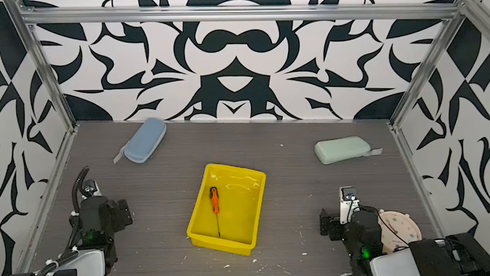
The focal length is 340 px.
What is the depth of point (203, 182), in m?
0.989
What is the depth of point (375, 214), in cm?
76.1
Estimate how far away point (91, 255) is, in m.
0.622
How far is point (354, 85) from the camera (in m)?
1.169
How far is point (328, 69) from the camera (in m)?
1.122
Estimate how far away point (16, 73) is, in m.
0.968
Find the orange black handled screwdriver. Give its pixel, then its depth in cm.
(214, 192), 102.1 cm
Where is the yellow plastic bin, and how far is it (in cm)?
(241, 192), 104.7 cm
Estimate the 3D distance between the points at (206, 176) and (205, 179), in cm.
1.1
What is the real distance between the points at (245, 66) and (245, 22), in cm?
15.5
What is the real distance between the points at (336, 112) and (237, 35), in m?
0.483
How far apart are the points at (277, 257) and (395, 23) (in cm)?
74.8
